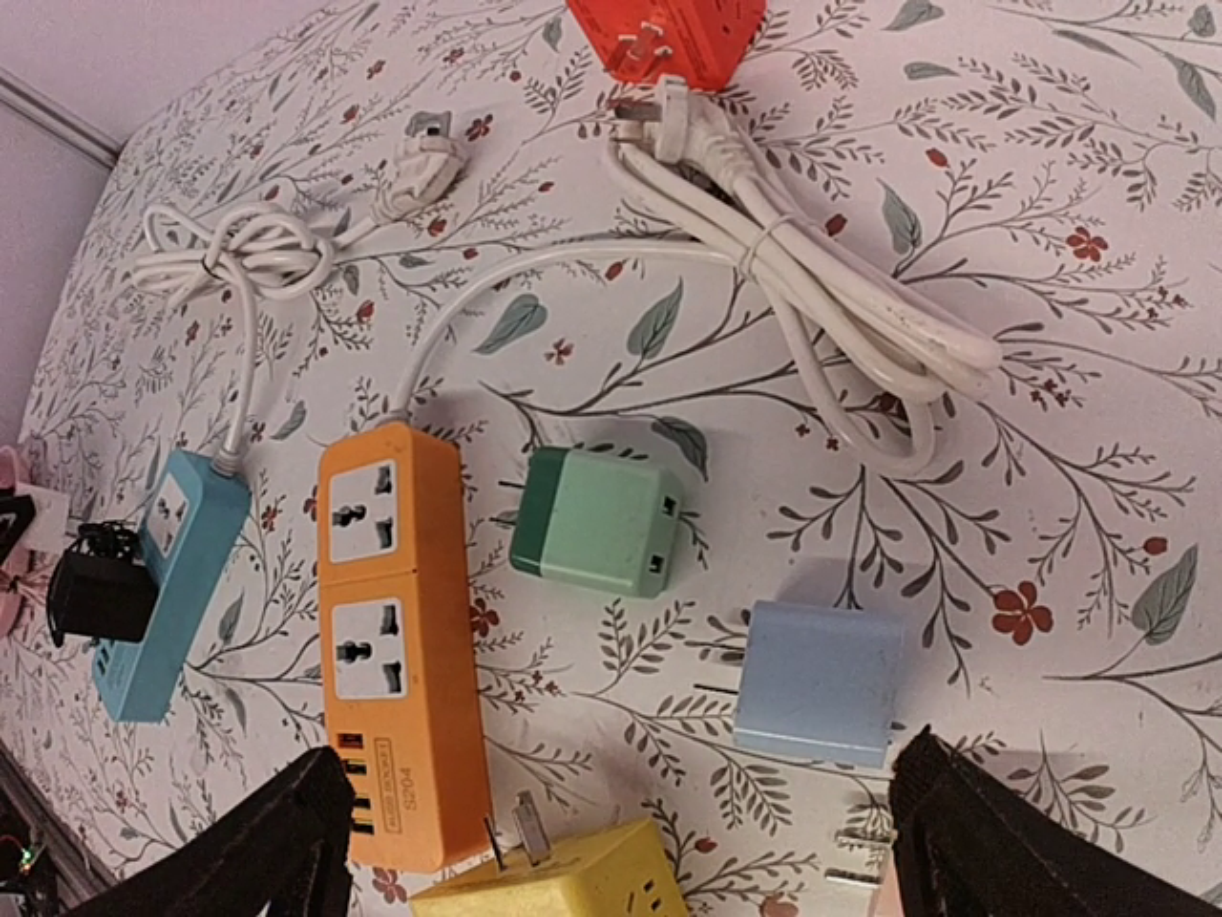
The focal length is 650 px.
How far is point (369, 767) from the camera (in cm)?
19.4
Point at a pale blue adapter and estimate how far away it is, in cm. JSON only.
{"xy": [197, 511], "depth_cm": 26.8}
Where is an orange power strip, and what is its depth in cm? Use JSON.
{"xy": [405, 730], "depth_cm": 19.2}
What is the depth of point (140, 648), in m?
0.26
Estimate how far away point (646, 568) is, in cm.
18.5
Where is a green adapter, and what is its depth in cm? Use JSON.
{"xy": [596, 526], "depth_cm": 19.0}
